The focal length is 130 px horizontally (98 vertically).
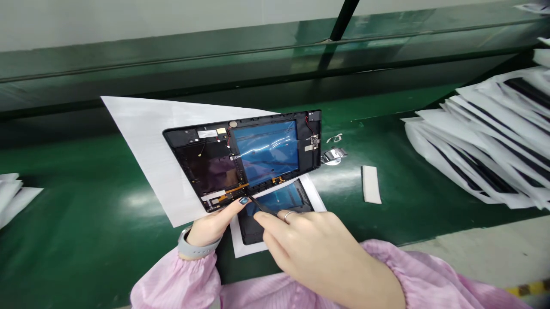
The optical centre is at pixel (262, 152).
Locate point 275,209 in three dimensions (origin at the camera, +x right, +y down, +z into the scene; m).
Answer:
(0.028, 0.158, 0.281)

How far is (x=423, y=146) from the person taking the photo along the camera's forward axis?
34.0 centimetres

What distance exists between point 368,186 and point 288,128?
27.2cm

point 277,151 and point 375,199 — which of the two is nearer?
point 277,151

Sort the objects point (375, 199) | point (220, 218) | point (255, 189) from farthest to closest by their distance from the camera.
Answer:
1. point (375, 199)
2. point (255, 189)
3. point (220, 218)

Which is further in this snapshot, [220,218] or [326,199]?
[326,199]

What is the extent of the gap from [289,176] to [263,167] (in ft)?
0.22

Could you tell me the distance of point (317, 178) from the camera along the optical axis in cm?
32.4

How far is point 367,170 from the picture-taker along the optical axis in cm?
32.4

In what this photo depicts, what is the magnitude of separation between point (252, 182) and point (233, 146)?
3.40 inches

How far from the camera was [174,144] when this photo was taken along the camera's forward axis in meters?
0.14

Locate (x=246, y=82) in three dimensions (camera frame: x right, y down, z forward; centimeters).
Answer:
(-5.8, -35.5, 50.4)

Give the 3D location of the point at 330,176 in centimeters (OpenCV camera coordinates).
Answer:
(16.8, 7.6, 32.6)

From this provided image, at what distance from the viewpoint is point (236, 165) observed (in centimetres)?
19.0

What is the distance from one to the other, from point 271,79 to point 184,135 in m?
0.53

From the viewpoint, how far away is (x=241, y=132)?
0.18 m

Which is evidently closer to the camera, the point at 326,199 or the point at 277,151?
the point at 277,151

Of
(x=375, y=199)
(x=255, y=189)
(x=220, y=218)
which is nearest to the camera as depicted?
(x=220, y=218)

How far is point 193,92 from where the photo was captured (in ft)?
1.68

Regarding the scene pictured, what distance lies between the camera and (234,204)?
0.20m

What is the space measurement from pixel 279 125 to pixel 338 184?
0.25 metres

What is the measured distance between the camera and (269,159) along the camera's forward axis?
0.21 metres

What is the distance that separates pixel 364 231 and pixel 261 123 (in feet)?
1.14
